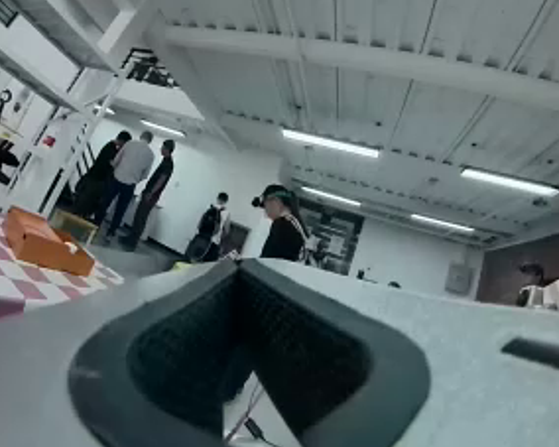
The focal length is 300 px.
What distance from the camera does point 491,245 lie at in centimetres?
650.7

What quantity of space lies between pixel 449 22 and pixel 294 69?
167.7cm

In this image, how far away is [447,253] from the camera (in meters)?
6.747

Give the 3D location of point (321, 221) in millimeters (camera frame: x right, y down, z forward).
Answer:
(943, -30, 6896)

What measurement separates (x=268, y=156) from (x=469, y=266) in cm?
521.3

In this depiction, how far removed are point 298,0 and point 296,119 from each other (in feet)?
7.387

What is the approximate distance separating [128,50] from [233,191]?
11.439ft

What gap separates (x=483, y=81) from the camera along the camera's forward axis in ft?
6.755

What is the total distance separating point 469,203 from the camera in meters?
5.312

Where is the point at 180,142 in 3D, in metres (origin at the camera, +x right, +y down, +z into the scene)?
(-2.068, -1.611, 5.830)

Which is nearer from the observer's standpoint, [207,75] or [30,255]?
[30,255]

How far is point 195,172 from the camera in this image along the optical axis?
5.720 metres

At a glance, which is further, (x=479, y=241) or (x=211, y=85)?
(x=479, y=241)

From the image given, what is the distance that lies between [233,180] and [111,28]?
12.054 ft

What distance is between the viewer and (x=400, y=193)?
19.498ft

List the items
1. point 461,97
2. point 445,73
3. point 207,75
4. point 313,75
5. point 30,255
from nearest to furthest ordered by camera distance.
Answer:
point 30,255 → point 445,73 → point 461,97 → point 313,75 → point 207,75

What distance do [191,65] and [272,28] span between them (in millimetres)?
1609

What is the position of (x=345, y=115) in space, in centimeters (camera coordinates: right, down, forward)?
(87.4, -133.0, 362.6)

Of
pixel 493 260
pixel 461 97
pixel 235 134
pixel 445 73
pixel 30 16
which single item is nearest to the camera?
pixel 30 16

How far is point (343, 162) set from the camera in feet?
17.328

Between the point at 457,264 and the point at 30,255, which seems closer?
the point at 30,255

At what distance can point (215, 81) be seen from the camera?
12.417 feet

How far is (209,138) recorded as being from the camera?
575.9cm
